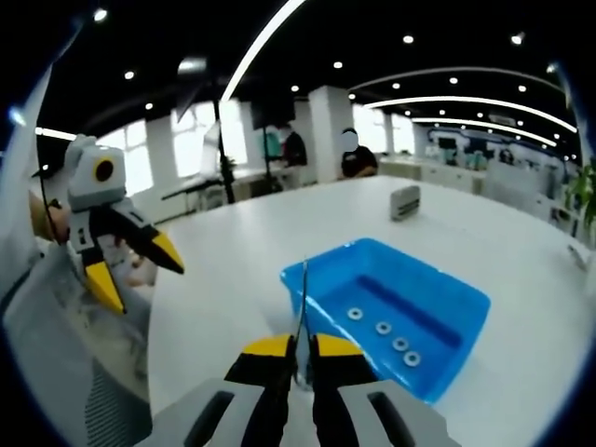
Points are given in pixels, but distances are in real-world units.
- How distant is point <241, 203> from point <348, 346>?
- About 2.4 feet, straight-line.
- distance from point <426, 180> to point <223, 282>?
- ~8.9 feet
- Tell which is farther away: point <241, 203> or point <348, 346>.
- Point <241, 203> is further away.
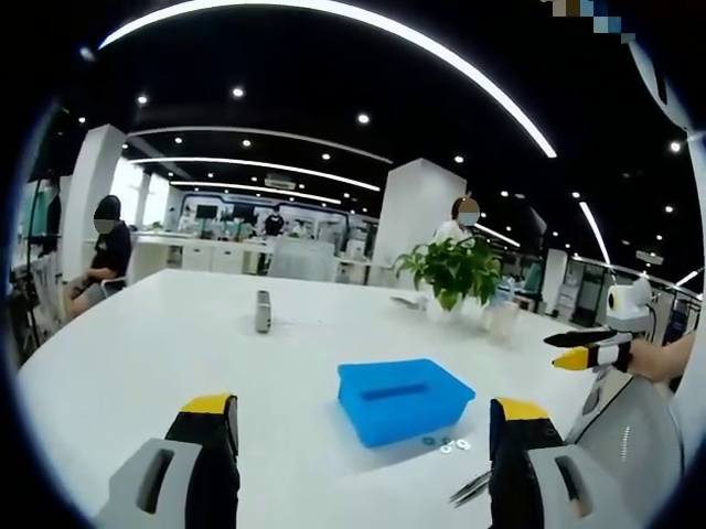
- How distant is point <244, 129> from point <196, 212>?
- About 8.1 feet, straight-line.
- distance from point <239, 177> to point <264, 354>?
- ~18.4 feet
- Tell which is farther away: point <239, 177> or point <397, 227>.
- Point <239, 177> is further away.
